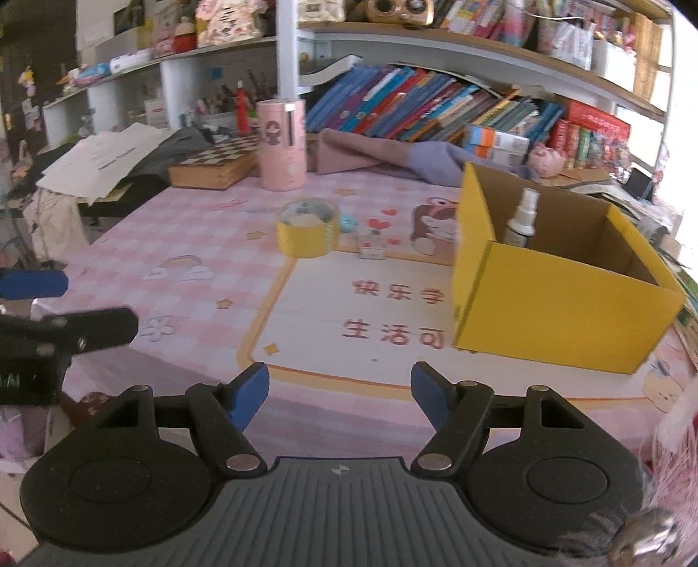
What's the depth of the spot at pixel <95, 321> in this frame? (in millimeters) 112 millimeters.
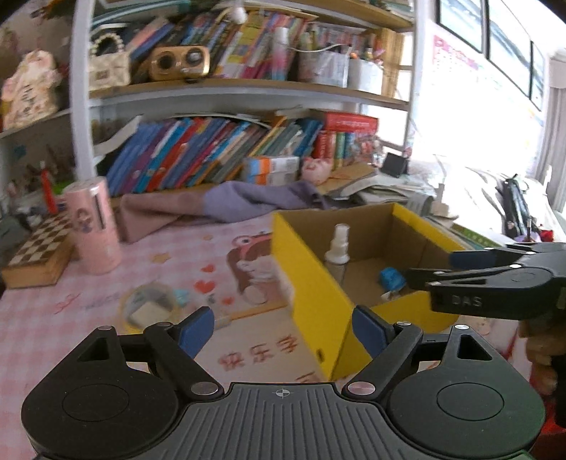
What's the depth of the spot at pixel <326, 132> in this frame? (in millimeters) 801 millimeters.
